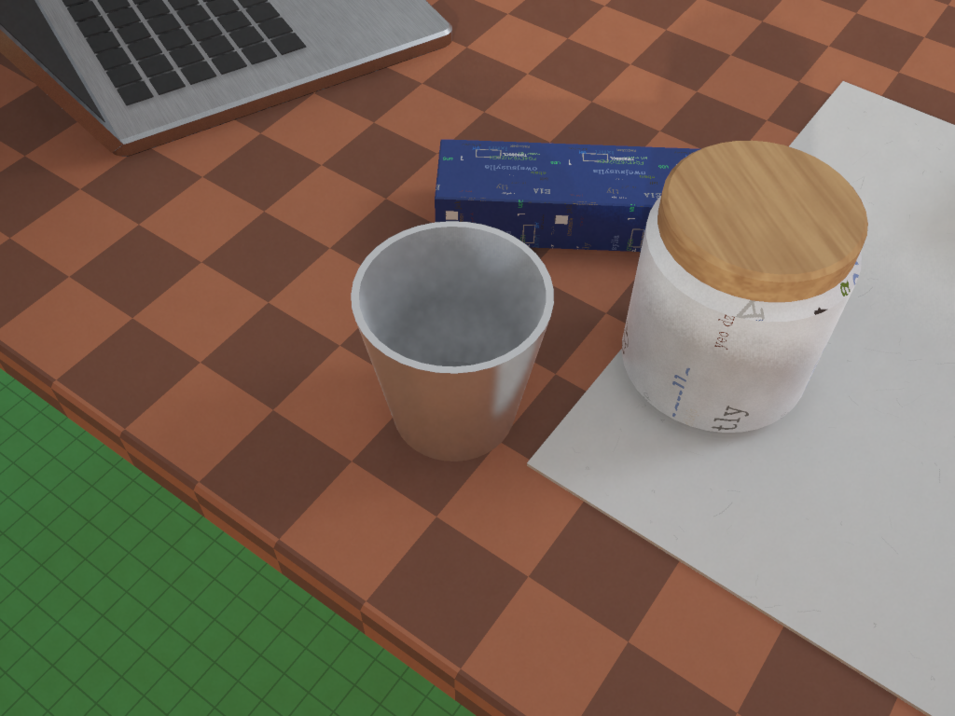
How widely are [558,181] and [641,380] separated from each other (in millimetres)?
115

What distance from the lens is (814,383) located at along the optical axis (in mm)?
439

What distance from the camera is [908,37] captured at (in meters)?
0.611

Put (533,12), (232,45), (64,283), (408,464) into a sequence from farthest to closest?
(533,12) > (232,45) > (64,283) > (408,464)

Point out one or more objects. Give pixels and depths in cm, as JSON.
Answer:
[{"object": "cup", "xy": [452, 322], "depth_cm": 42.5}]

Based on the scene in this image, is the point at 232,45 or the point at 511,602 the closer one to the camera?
the point at 511,602

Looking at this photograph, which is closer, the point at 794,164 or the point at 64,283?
the point at 794,164

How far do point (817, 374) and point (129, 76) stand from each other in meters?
0.412

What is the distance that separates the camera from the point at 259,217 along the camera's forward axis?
0.503m

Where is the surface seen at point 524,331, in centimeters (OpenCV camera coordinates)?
(2.0, -1.1, 39.9)

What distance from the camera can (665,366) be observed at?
399 millimetres

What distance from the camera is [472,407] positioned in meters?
0.370

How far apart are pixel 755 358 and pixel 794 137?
22.9cm

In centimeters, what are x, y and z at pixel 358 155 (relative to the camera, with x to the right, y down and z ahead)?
(-6.6, -11.3, 53.5)

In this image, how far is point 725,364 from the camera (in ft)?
1.242

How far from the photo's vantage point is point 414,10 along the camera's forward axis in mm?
601

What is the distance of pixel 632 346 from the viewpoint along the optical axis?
0.419 meters

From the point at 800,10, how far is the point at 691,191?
33.2cm
